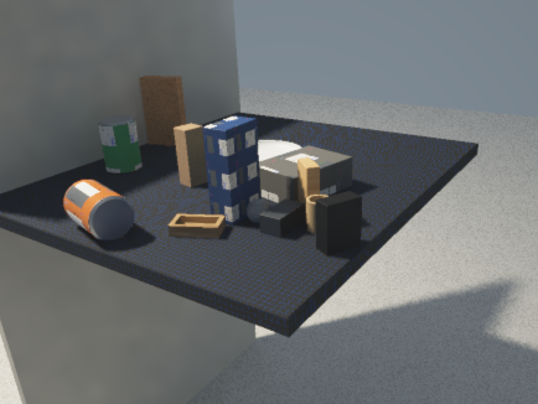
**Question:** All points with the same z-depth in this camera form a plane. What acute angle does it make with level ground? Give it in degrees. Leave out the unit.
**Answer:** 67

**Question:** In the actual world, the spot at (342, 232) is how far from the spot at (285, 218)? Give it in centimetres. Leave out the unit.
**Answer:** 10

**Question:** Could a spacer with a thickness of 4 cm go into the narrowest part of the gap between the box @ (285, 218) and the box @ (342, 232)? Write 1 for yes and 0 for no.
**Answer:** 1

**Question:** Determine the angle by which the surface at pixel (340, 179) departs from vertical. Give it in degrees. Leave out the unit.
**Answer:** 0

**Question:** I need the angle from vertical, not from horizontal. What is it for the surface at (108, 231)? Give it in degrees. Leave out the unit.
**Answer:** 0

